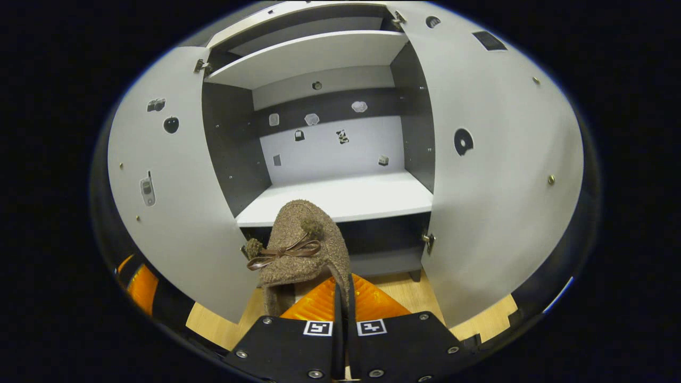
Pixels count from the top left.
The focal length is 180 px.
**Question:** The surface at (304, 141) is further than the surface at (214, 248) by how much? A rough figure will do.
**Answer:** 0.29m

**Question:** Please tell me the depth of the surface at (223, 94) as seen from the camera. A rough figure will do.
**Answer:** 0.30m

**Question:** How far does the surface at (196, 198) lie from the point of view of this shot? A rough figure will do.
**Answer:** 0.24m

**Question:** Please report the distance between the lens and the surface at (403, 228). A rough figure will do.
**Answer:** 0.52m

